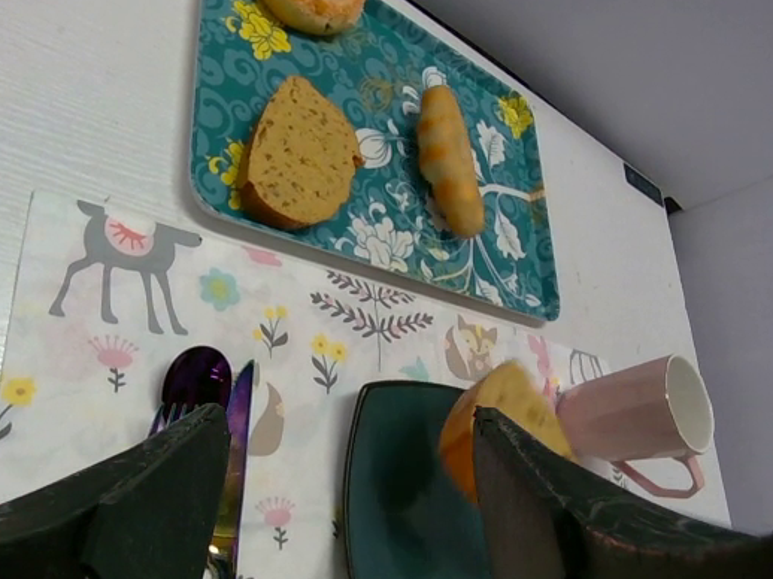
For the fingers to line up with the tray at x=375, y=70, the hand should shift 0.7 cm right.
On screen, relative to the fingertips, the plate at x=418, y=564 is lower.
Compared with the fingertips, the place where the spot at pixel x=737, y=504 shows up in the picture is lower.
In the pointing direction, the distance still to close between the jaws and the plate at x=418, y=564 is 5.4 cm.
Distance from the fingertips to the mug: 39.4 cm.
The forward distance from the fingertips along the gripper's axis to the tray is 42.9 cm.
